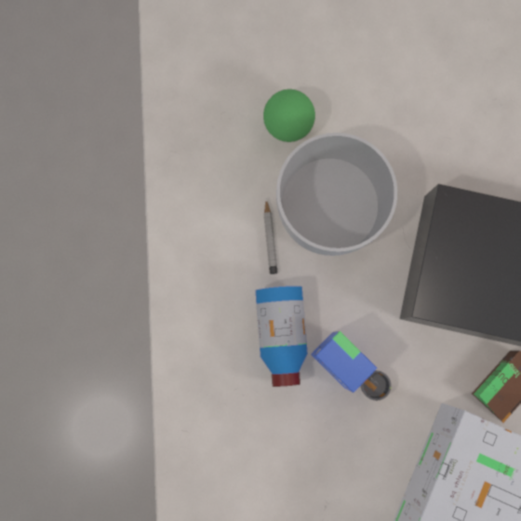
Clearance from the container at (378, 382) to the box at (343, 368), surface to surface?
4 mm
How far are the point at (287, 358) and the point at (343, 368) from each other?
62 mm
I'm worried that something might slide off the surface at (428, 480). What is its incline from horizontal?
90°
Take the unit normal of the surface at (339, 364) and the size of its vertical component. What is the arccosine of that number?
0°
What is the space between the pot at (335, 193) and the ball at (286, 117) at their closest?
16 mm
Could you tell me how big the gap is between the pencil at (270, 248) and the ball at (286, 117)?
64 mm
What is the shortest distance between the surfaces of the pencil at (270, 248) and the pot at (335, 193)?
9 mm
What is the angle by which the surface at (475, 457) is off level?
0°
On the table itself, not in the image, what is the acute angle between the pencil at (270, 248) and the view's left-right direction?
84°
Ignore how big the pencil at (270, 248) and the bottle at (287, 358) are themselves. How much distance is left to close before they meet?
18 mm
